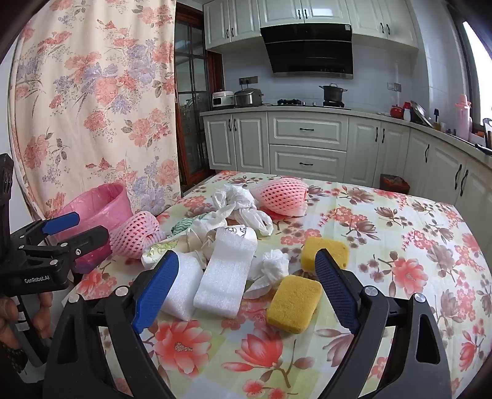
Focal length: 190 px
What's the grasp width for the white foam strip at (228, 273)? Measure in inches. Around 2.0 inches.
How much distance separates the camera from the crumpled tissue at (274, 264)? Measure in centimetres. Around 22.2 centimetres.
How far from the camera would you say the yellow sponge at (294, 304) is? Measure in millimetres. Around 180 millimetres.
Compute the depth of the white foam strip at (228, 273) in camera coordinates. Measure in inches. Around 8.6 inches.
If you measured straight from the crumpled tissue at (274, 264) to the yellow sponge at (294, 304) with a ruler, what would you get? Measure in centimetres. Around 5.8 centimetres.
